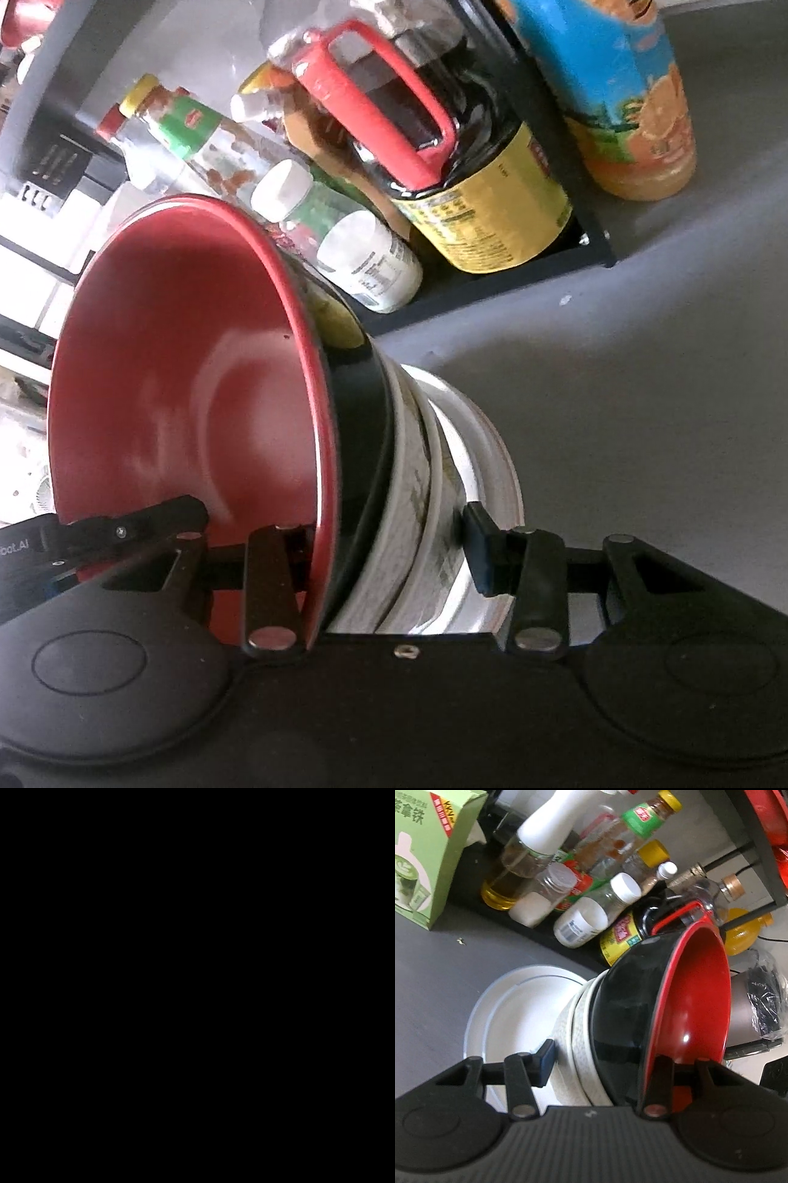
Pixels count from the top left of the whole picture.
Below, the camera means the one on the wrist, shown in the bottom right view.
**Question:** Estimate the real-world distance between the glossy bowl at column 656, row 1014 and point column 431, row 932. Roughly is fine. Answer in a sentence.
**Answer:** The straight-line distance between the glossy bowl at column 656, row 1014 and point column 431, row 932 is 10 in.

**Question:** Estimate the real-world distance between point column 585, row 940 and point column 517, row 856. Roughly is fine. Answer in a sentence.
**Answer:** The straight-line distance between point column 585, row 940 and point column 517, row 856 is 6 in.

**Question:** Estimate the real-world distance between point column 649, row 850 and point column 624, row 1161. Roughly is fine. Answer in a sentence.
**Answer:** The straight-line distance between point column 649, row 850 and point column 624, row 1161 is 12 in.

